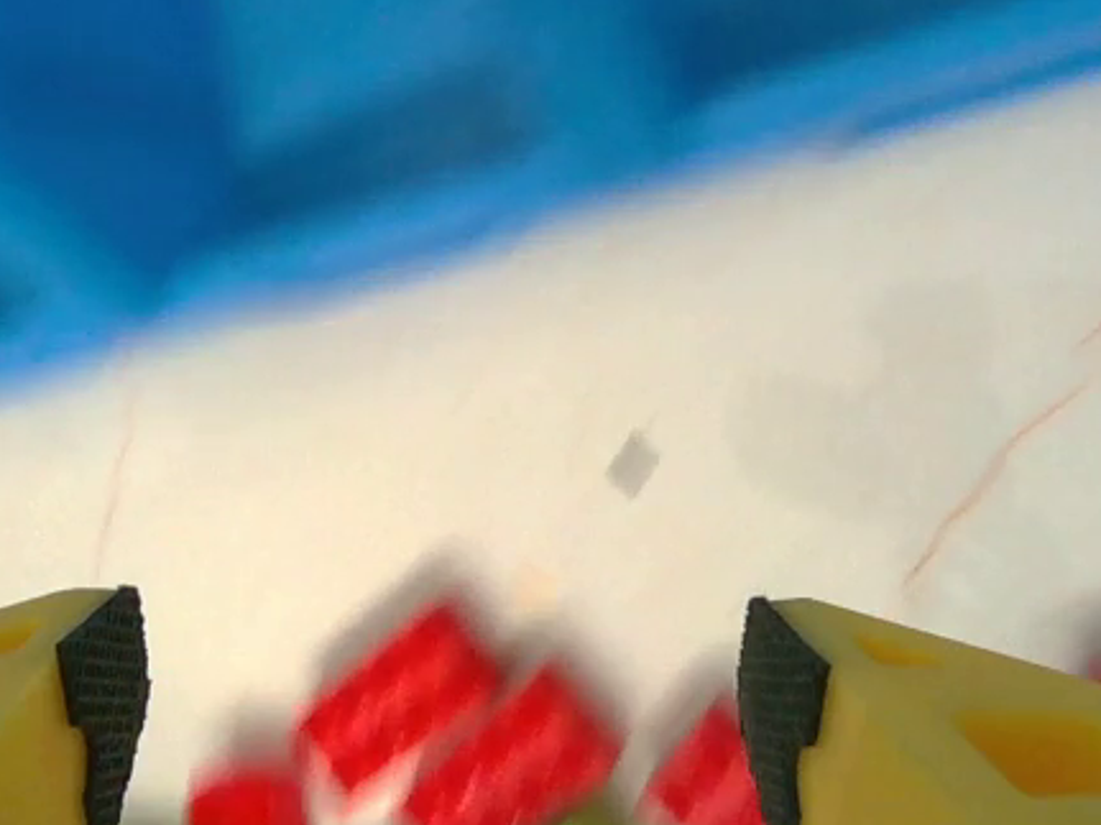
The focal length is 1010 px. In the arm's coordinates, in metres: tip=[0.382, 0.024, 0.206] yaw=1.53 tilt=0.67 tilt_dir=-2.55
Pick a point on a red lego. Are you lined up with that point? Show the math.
Red lego: pixel (545, 752)
Spot straight below the gripper: (744, 443)
Gap right in the image: about -0.051 m
Gap up in the image: about -0.084 m
Image right, in the arm's axes = (cos(yaw), sin(yaw)) = (cos(1.53), sin(1.53)) = (0.041, 0.999)
Image up, in the arm's axes = (-sin(yaw), cos(yaw)) = (-0.999, 0.041)
Move = gap right * image right + gap up * image up = -0.051 * (0.041, 0.999) + (-0.084) * (-0.999, 0.041) = (0.082, -0.054) m
Goal = tip + move = (0.382, 0.024) + (0.082, -0.054) = (0.464, -0.030) m
Distance to move = sqrt(0.082^2 + (-0.054)^2) = 0.098 m
Lined up (within 0.02 m)? 0.098 >= 0.02, so no
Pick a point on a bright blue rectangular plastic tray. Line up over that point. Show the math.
Bright blue rectangular plastic tray: pixel (67, 6)
Spot straight below the gripper: (744, 443)
Gap right in the image: about -0.176 m
Gap up in the image: about 0.122 m
Image right, in the arm's axes = (cos(yaw), sin(yaw)) = (cos(1.53), sin(1.53)) = (0.041, 0.999)
Image up, in the arm's axes = (-sin(yaw), cos(yaw)) = (-0.999, 0.041)
Move = gap right * image right + gap up * image up = -0.176 * (0.041, 0.999) + 0.122 * (-0.999, 0.041) = (-0.129, -0.171) m
Goal = tip + move = (0.382, 0.024) + (-0.129, -0.171) = (0.253, -0.147) m
Distance to move = sqrt((-0.129)^2 + (-0.171)^2) = 0.214 m
Already lined up (within 0.02 m)? 0.214 >= 0.02, so no
